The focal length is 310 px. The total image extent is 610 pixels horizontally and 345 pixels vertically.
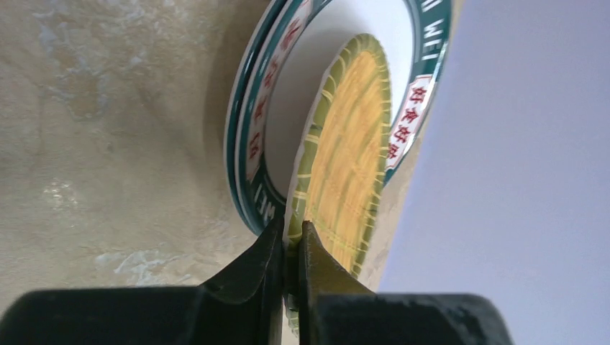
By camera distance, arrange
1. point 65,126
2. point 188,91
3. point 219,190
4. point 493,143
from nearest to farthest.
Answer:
1. point 65,126
2. point 188,91
3. point 219,190
4. point 493,143

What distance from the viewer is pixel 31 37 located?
3.66 inches

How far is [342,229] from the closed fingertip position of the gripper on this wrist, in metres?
0.071

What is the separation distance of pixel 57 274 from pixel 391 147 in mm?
236

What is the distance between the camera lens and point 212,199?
0.179 metres

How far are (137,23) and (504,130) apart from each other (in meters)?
0.361

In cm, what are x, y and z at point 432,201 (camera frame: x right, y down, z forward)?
(18.0, 4.1, 45.1)

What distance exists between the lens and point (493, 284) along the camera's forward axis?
1.448 feet

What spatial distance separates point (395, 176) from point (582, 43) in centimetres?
21.2

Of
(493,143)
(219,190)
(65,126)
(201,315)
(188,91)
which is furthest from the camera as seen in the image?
(493,143)

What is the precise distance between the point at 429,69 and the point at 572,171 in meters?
0.204

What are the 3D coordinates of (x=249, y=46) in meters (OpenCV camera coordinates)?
(-0.022, -0.048, 0.118)

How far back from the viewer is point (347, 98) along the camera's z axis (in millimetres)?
169

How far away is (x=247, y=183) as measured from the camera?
0.493ft

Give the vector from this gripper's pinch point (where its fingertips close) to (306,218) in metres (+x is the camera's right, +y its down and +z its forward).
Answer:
(0.006, -0.005, -0.012)

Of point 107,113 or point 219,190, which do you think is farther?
point 219,190

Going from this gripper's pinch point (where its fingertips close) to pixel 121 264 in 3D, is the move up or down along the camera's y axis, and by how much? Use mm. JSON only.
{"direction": "down", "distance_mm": 21}

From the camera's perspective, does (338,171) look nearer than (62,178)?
No

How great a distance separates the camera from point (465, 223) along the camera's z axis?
42.9 cm

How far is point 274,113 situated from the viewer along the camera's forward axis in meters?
0.166

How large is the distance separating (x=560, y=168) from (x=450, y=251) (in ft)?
0.649

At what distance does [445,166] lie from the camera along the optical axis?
411mm

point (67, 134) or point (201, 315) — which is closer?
point (201, 315)

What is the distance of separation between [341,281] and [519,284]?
45.1 cm

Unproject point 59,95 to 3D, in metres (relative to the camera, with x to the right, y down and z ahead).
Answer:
(-0.085, -0.026, 0.104)

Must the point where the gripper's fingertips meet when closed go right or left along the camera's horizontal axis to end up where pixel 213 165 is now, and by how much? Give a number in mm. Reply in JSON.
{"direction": "left", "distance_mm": 44}

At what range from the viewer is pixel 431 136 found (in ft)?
1.319
